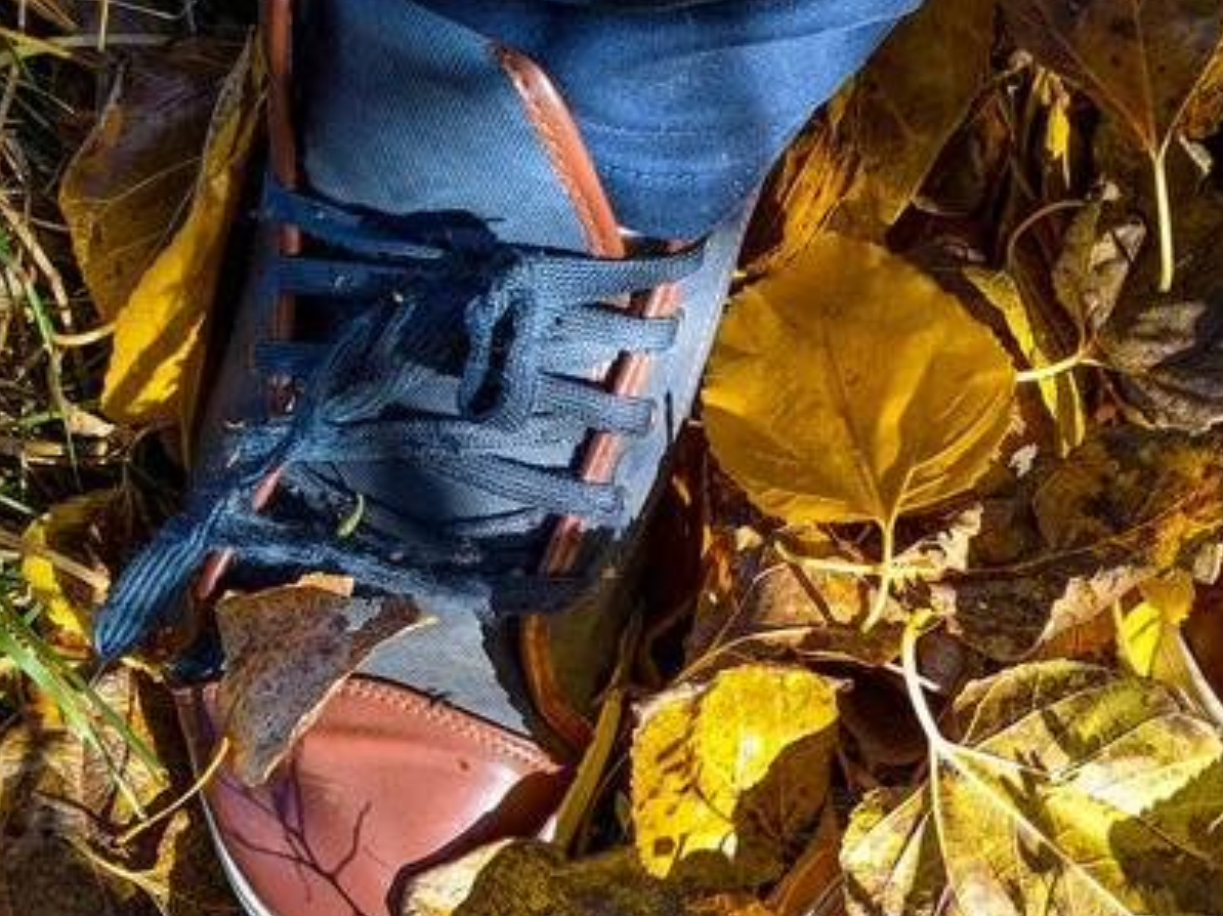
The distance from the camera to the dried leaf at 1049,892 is 60.0 cm.
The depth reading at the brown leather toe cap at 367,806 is 57.8 cm.
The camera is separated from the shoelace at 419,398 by 57.4 cm.
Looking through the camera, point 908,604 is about 60.8 cm away.
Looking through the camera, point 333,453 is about 57.3 cm away.
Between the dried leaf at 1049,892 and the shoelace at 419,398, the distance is 19.5 cm.
